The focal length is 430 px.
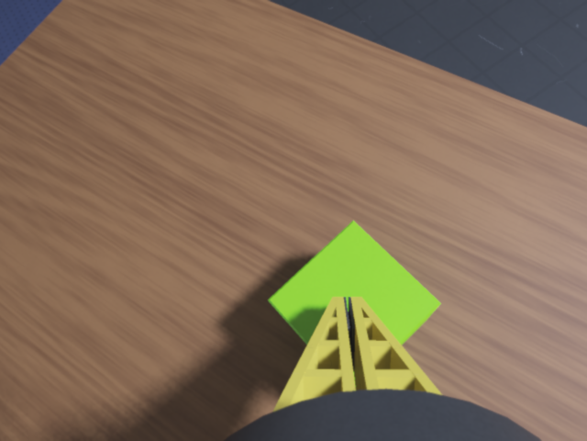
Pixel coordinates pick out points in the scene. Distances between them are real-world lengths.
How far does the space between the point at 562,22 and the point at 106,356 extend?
0.335m

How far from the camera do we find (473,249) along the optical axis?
0.738 ft

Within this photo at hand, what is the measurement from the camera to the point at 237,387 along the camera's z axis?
0.222 meters

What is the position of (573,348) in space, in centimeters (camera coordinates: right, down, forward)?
(13.4, 6.1, 20.1)

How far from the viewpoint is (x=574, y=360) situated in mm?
199

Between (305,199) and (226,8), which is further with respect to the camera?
(226,8)

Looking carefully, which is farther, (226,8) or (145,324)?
(226,8)

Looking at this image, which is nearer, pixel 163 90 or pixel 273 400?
pixel 273 400

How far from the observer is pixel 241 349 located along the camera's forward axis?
22.9cm

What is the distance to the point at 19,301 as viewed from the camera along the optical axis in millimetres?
261

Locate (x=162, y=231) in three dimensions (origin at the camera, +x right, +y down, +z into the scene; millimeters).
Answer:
(-77, 6, 261)

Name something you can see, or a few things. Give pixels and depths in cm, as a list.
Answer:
- cube (354, 277): 18.0 cm

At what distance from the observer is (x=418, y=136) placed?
0.253 meters

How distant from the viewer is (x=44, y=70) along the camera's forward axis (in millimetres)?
322

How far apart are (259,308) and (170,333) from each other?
0.050 meters

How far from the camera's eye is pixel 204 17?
31.4 centimetres

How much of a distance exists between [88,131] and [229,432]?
0.686ft

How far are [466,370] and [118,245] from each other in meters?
0.203
